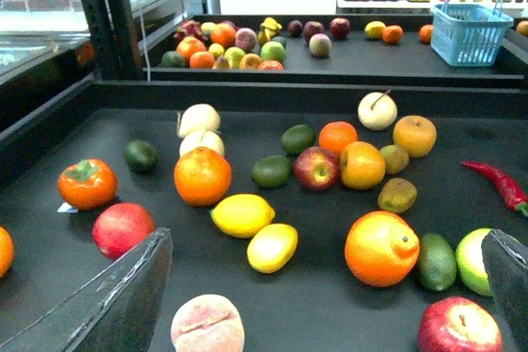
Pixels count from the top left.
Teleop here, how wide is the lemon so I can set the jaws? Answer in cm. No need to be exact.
I'd say 8 cm.
